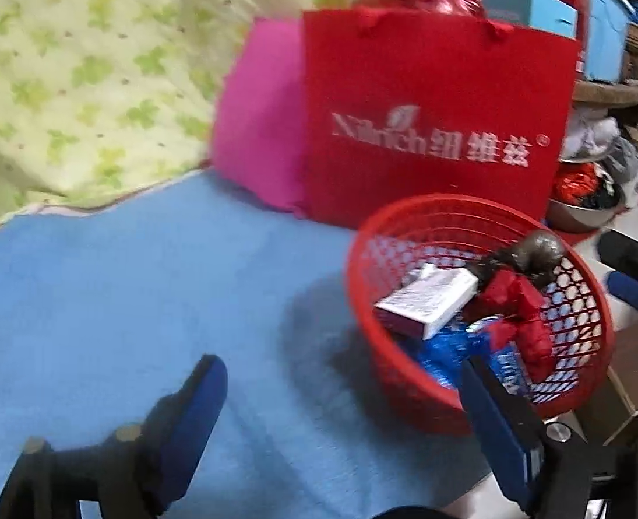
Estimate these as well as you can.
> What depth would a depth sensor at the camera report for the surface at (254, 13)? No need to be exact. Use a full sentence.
The depth of the surface at (254, 13) is 707 millimetres.
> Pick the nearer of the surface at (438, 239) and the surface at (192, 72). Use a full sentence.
The nearer to the camera, of the surface at (438, 239) and the surface at (192, 72), is the surface at (438, 239).
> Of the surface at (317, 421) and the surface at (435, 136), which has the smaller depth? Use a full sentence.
Looking at the surface at (317, 421) and the surface at (435, 136), the camera sits closer to the surface at (317, 421).
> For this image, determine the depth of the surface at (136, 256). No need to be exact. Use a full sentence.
The surface at (136, 256) lies at roughly 556 millimetres from the camera.
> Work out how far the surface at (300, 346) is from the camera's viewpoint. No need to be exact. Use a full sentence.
The distance between the camera and the surface at (300, 346) comes out to 384 millimetres.
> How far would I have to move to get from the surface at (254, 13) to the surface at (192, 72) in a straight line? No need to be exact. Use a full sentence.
The vector from the surface at (254, 13) to the surface at (192, 72) has a length of 288 millimetres.
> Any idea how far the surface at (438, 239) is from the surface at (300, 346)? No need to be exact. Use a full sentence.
The estimated distance from the surface at (300, 346) to the surface at (438, 239) is 189 millimetres.
